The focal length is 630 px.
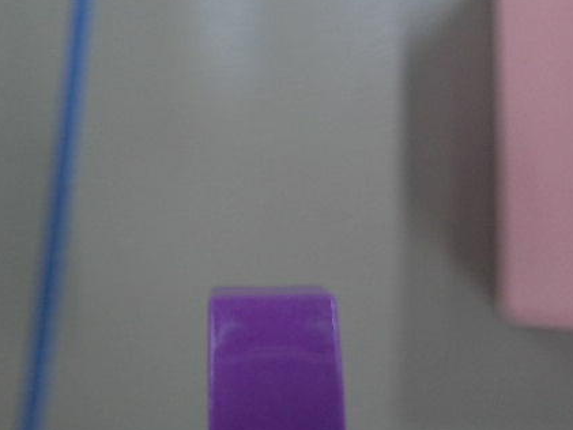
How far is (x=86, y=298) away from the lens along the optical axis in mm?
321

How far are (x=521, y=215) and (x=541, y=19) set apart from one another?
10.1 centimetres

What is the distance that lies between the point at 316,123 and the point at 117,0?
132mm

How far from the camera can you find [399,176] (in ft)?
1.213

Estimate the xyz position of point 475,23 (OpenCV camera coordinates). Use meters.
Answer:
(0.114, -0.116, 0.399)

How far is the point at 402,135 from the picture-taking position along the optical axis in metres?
0.375

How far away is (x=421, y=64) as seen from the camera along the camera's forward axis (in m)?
0.387

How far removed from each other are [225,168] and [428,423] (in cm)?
17.7

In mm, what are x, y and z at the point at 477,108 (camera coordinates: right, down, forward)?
(112, -63, 388)

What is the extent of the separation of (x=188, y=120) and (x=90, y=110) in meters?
0.054

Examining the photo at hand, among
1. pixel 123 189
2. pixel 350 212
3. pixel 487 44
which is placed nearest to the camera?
pixel 123 189

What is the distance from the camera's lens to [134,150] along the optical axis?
0.341m

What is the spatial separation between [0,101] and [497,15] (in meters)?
0.295

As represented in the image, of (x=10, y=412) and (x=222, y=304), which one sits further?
(x=10, y=412)

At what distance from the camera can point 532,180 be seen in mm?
337

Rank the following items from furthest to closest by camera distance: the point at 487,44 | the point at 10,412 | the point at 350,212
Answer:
1. the point at 487,44
2. the point at 350,212
3. the point at 10,412

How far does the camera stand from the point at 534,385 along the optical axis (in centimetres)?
36.2

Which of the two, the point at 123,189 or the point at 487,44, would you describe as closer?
the point at 123,189

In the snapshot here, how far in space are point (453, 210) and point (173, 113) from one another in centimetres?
16.9

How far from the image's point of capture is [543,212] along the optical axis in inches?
12.71

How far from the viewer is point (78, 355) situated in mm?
314

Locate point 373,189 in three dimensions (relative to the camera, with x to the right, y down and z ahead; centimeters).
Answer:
(4.9, -1.4, 36.5)

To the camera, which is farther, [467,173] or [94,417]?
[467,173]
